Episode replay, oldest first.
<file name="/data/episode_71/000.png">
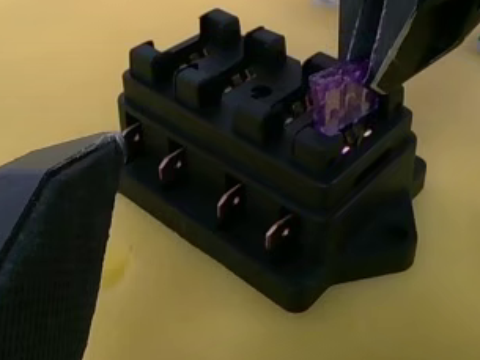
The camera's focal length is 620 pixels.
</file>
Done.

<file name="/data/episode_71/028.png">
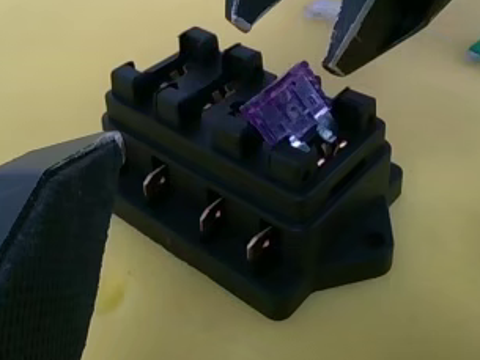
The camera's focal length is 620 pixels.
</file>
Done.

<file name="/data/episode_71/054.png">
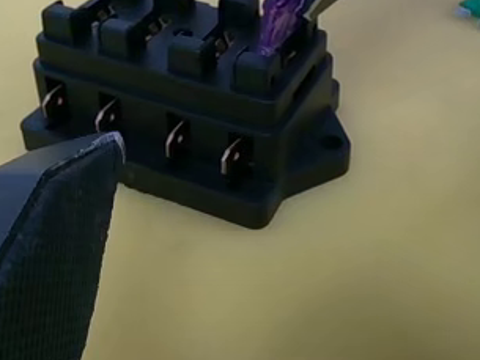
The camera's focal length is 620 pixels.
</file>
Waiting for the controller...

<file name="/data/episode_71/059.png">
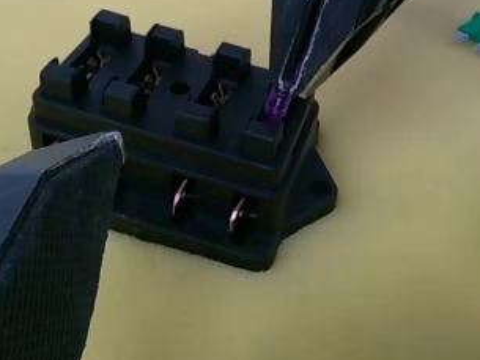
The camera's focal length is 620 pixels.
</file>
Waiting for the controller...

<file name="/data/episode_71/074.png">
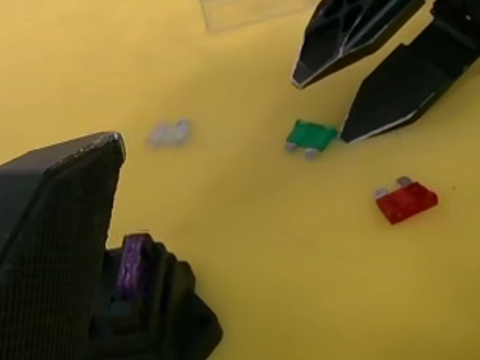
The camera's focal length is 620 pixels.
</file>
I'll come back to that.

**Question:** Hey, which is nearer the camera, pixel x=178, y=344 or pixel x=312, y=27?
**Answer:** pixel x=178, y=344

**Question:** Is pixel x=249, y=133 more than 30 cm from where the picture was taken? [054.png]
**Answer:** No

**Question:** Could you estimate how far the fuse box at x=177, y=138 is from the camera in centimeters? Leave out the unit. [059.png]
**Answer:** 13.8

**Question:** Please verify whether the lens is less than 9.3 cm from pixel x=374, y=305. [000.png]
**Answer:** No

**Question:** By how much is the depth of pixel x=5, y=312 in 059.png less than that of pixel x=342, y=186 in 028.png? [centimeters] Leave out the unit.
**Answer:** 6.8

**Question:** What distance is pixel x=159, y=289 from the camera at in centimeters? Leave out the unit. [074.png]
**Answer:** 18.2

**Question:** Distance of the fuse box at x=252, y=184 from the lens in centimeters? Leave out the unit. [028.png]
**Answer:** 13.0

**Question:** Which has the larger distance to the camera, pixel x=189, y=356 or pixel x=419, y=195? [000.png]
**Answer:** pixel x=419, y=195

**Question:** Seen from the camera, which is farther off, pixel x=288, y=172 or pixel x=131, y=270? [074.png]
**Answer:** pixel x=288, y=172

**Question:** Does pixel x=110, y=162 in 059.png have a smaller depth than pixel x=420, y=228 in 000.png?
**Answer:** Yes

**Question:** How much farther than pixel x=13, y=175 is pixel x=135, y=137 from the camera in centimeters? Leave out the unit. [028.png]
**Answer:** 7.0

